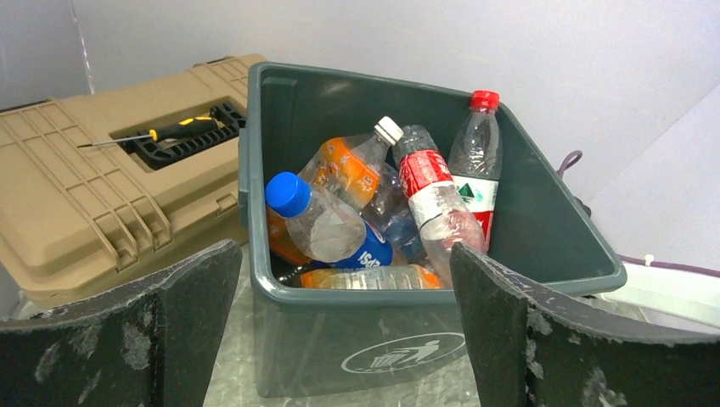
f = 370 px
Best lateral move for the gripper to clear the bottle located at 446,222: left.
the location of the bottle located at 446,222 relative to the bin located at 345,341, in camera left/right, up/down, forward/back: 9.9 cm right, 9.4 cm up and 7.3 cm forward
